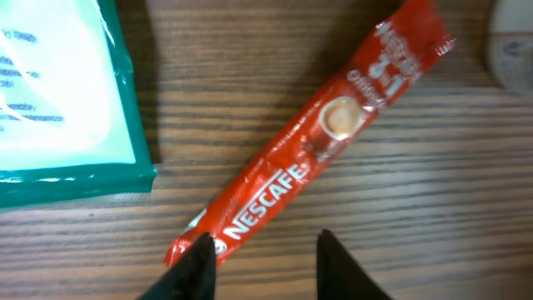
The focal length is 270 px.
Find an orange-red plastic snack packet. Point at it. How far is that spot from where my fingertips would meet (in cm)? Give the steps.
Where the fingertips would meet: pixel (264, 246), depth ~ 9.5 cm
Orange-red plastic snack packet: pixel (408, 42), depth ~ 9.3 cm
Forward = object depth - fingertip depth = 9.3 - 9.5 = -0.2 cm
Right of the fingertips ~ 5.0 cm
Down from the fingertips ~ -7.1 cm
Straight-line distance = sqrt(forward**2 + right**2 + down**2) = sqrt((-0.2)**2 + 5.0**2 + (-7.1)**2) = 8.7 cm
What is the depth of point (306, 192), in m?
0.137
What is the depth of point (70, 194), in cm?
10.2
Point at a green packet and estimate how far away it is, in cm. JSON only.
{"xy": [75, 155], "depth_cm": 9.7}
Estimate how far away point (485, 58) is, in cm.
11.7
